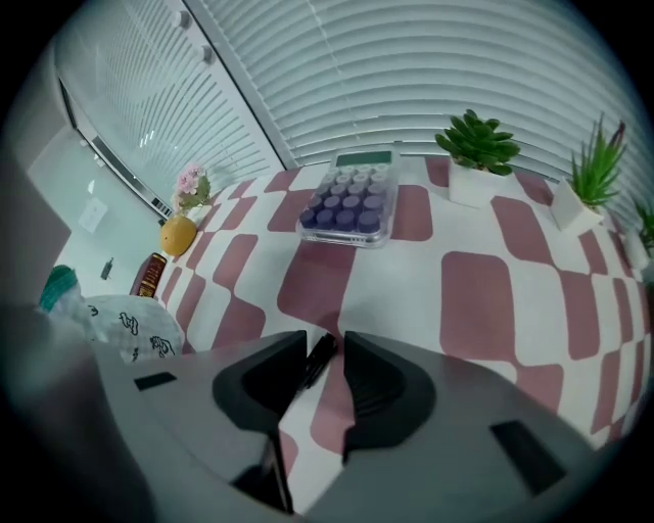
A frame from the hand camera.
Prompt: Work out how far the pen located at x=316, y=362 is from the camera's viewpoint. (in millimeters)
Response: Approximately 93 millimeters.

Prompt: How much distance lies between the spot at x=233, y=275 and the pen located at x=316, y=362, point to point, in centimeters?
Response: Approximately 14.7 centimeters.

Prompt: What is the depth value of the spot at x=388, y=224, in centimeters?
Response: Approximately 11.9 centimeters.

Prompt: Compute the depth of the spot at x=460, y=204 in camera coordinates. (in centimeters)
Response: Approximately 12.3 centimeters.

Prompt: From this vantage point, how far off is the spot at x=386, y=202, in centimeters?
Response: Approximately 12.2 centimeters.

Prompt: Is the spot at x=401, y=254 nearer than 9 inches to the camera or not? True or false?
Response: True.

